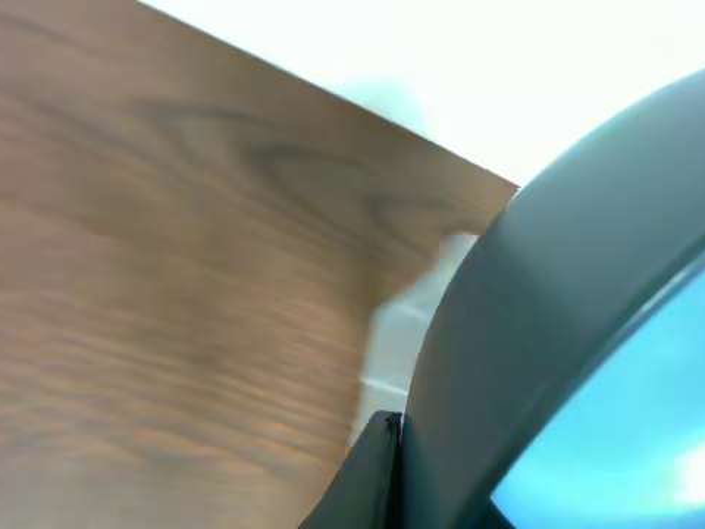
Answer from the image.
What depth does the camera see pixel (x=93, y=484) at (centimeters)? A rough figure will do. 31cm or so.
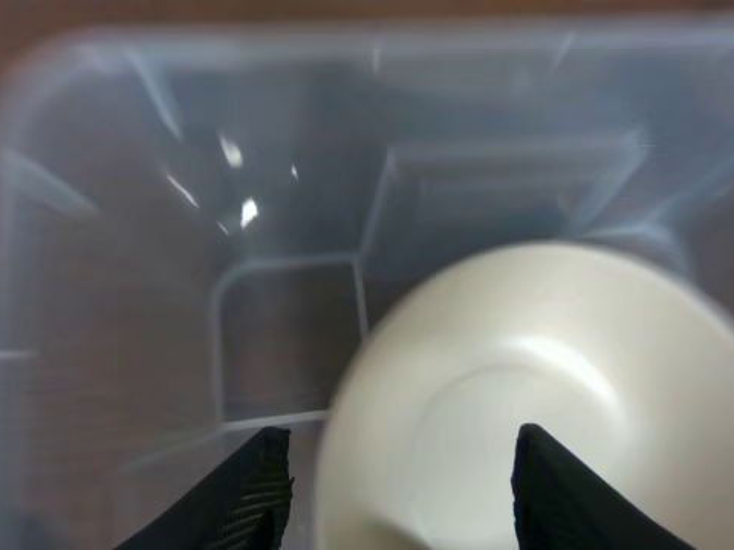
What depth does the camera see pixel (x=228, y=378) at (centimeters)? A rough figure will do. 23cm or so.
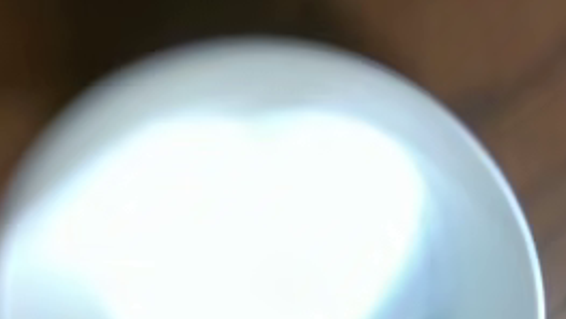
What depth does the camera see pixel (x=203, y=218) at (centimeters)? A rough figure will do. 19cm or so.
